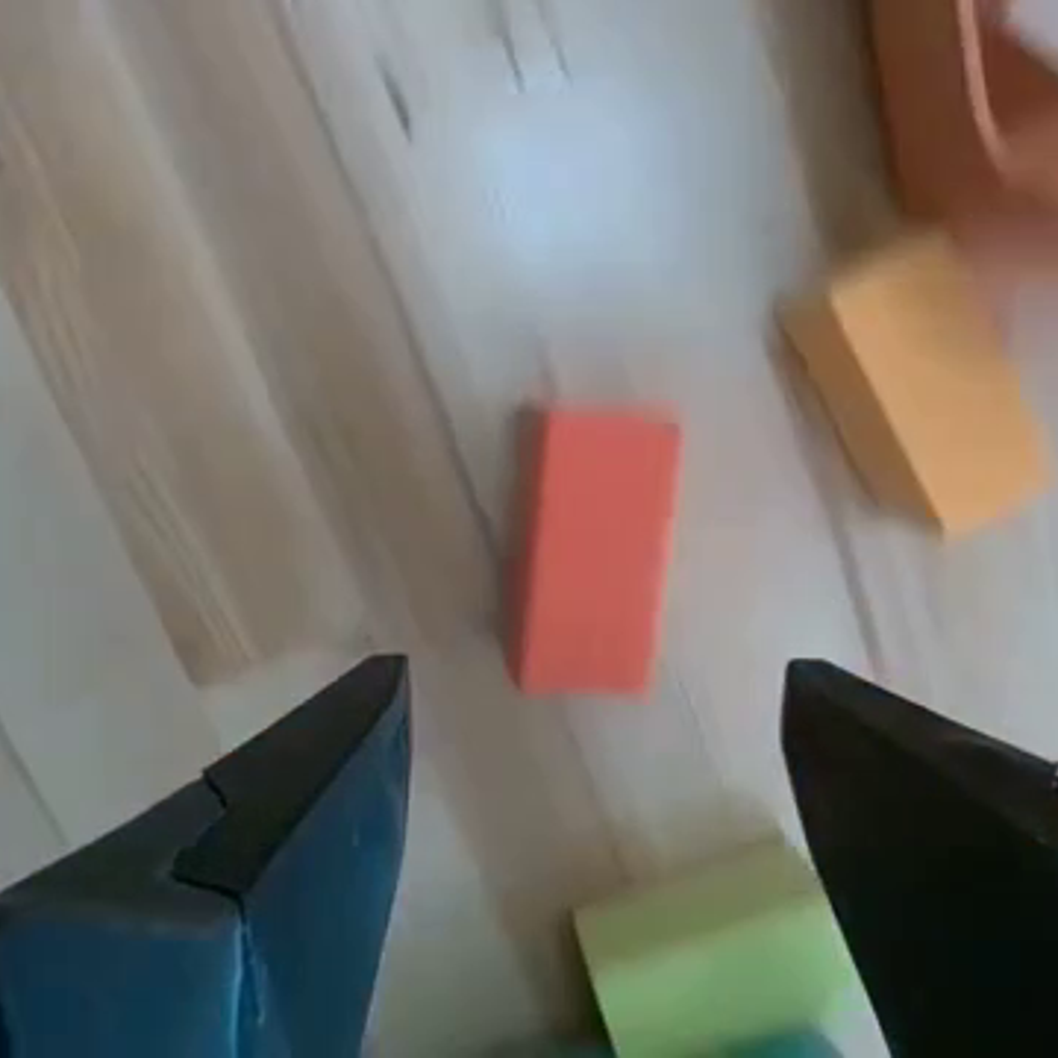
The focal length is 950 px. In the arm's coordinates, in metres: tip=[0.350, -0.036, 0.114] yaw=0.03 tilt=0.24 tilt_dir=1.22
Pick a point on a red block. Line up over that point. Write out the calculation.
Red block: at (592, 551)
Spot straight below the gripper: (527, 567)
Offset right in the picture ≈ 0.013 m
Offset up in the picture ≈ 0.003 m
Picture right, in the arm's axes = (cos(yaw), sin(yaw)) = (cos(0.03), sin(0.03)) = (1.000, 0.030)
Picture up, in the arm's axes = (-sin(yaw), cos(yaw)) = (-0.030, 1.000)
Move = offset right × picture right + offset up × picture up = 0.013 × (1.000, 0.030) + 0.003 × (-0.030, 1.000) = (0.013, 0.003) m
Goal = tip + move = (0.350, -0.036) + (0.013, 0.003) = (0.363, -0.033) m
Distance to move = √(0.013² + 0.003²) = 0.013 m
Lined up already (within 0.02 m)? 0.013 < 0.02, so yes
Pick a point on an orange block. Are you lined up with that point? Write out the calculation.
Orange block: at (918, 383)
Spot straight below the gripper: (527, 567)
Offset right in the picture ≈ 0.081 m
Offset up in the picture ≈ 0.038 m
Picture right, in the arm's axes = (cos(yaw), sin(yaw)) = (cos(0.03), sin(0.03)) = (1.000, 0.030)
Picture up, in the arm's axes = (-sin(yaw), cos(yaw)) = (-0.030, 1.000)
Move = offset right × picture right + offset up × picture up = 0.081 × (1.000, 0.030) + 0.038 × (-0.030, 1.000) = (0.080, 0.040) m
Goal = tip + move = (0.350, -0.036) + (0.080, 0.040) = (0.430, 0.004) m
Distance to move = √(0.080² + 0.040²) = 0.089 m
Lined up (within 0.02 m)? 0.089 ≥ 0.02, so no
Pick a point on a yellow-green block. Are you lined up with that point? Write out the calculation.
Yellow-green block: at (724, 956)
Spot straight below the gripper: (527, 567)
Offset right in the picture ≈ 0.047 m
Offset up in the picture ≈ -0.093 m
Picture right, in the arm's axes = (cos(yaw), sin(yaw)) = (cos(0.03), sin(0.03)) = (1.000, 0.030)
Picture up, in the arm's axes = (-sin(yaw), cos(yaw)) = (-0.030, 1.000)
Move = offset right × picture right + offset up × picture up = 0.047 × (1.000, 0.030) + (-0.093) × (-0.030, 1.000) = (0.050, -0.092) m
Goal = tip + move = (0.350, -0.036) + (0.050, -0.092) = (0.400, -0.128) m
Distance to move = √(0.050² + (-0.092)²) = 0.105 m
Lined up (within 0.02 m)? 0.105 ≥ 0.02, so no
